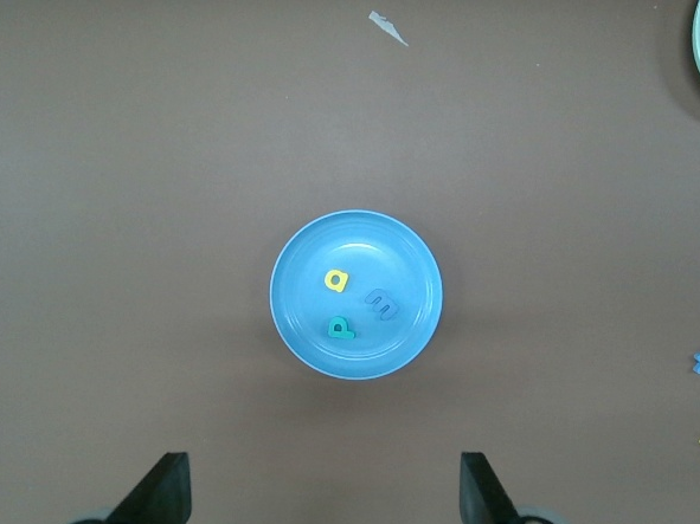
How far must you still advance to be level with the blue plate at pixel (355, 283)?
387 mm.
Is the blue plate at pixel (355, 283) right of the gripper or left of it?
Right.
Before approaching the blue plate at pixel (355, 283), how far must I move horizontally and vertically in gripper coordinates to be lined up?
Right: 10 mm and up: 35 mm.
